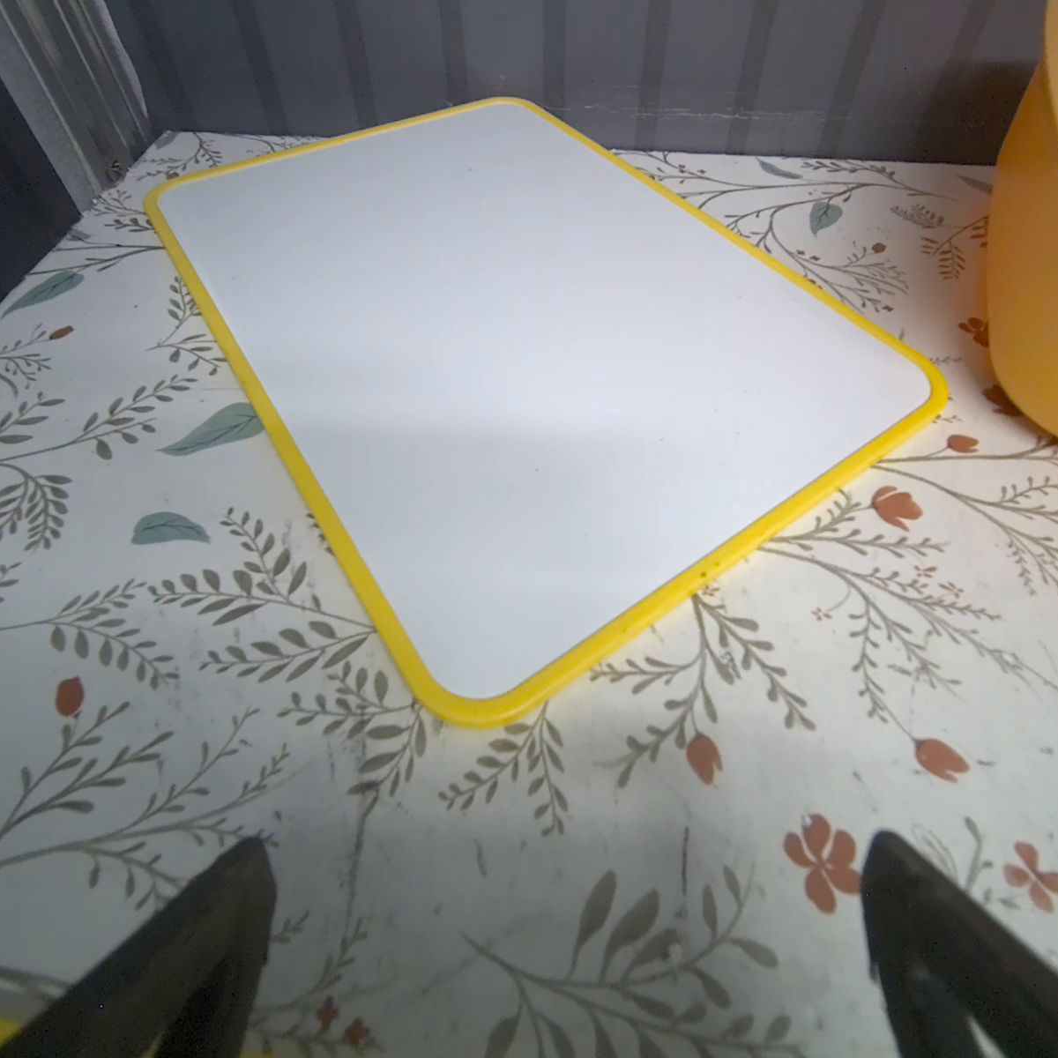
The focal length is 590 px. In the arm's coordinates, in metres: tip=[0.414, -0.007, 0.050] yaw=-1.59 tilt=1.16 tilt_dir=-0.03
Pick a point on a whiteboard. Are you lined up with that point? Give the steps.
Whiteboard: pixel (555, 383)
Where the gripper would land if it went straight down: (559, 907)
Error right in the picture ≈ -0.002 m
Error up in the picture ≈ 0.151 m
Picture right, in the arm's axes = (cos(yaw), sin(yaw)) = (cos(-1.59), sin(-1.59)) = (-0.019, -1.000)
Picture up, in the arm's axes = (-sin(yaw), cos(yaw)) = (1.000, -0.019)
Move = error right × picture right + error up × picture up = -0.002 × (-0.019, -1.000) + 0.151 × (1.000, -0.019) = (0.151, -0.001) m
Target = tip + move = (0.414, -0.007) + (0.151, -0.001) = (0.565, -0.008) m
Distance to move = √(0.151² + (-0.001)²) = 0.151 m
Lined up (within 0.02 m)? 0.151 ≥ 0.02, so no
